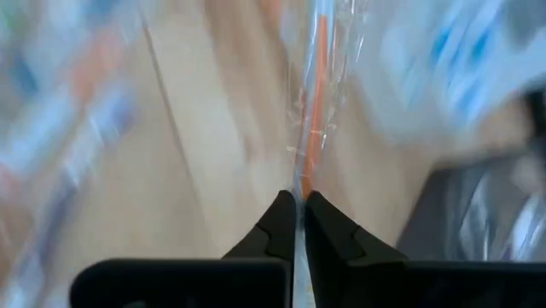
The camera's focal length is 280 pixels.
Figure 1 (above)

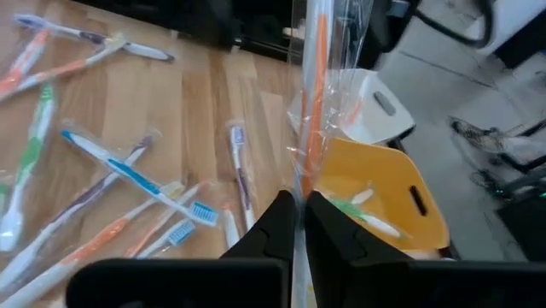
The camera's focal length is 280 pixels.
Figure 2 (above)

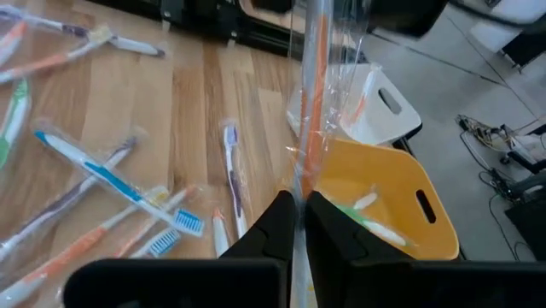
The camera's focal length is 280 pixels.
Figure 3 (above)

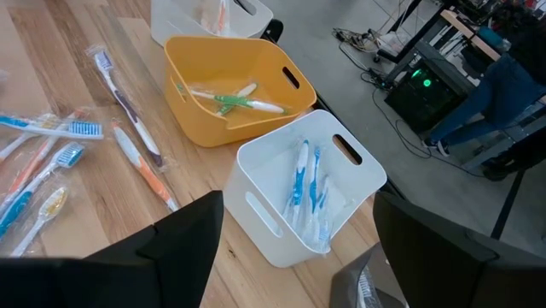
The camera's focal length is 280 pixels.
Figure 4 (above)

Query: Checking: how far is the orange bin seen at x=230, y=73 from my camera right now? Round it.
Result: roughly 47 cm
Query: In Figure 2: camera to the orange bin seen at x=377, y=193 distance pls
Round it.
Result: roughly 44 cm
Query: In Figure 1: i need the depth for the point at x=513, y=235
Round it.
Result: roughly 25 cm
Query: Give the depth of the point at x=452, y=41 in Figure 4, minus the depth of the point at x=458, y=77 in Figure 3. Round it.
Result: -84 cm
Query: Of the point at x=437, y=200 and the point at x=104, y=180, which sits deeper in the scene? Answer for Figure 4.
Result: the point at x=437, y=200
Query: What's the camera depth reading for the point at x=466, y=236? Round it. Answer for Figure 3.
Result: roughly 191 cm
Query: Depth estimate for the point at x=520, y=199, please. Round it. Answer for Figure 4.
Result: roughly 290 cm
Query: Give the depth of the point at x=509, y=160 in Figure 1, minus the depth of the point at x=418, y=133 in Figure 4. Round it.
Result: -246 cm
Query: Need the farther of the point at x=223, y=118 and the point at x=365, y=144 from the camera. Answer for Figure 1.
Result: the point at x=365, y=144
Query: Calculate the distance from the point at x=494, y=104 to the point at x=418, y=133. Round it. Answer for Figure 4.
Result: roughly 66 cm
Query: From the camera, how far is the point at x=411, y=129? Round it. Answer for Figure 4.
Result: roughly 275 cm
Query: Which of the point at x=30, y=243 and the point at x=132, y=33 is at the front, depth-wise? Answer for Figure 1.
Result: the point at x=30, y=243
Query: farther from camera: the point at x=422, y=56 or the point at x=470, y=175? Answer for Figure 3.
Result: the point at x=422, y=56
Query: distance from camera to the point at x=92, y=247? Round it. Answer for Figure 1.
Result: roughly 17 cm
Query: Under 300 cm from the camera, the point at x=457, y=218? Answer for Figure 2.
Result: yes
